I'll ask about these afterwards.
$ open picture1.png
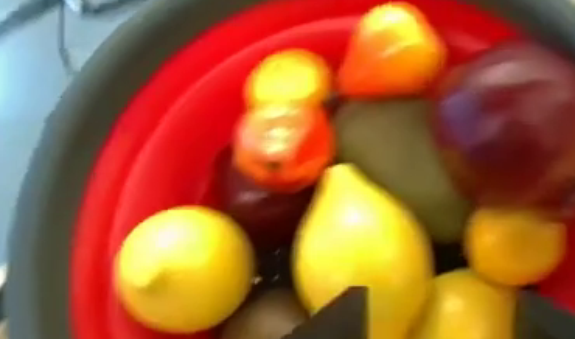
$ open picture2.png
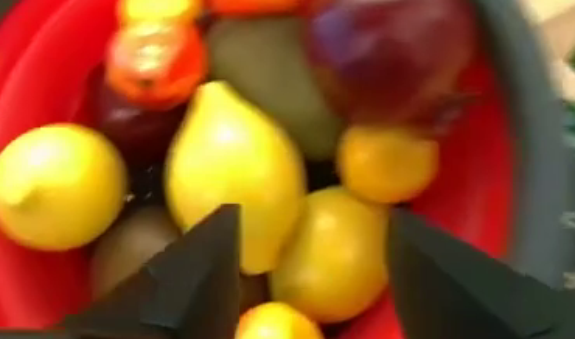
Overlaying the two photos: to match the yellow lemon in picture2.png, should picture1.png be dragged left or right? left
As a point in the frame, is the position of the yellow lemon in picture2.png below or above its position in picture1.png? above
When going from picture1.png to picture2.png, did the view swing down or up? down
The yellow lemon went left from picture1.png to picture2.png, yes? yes
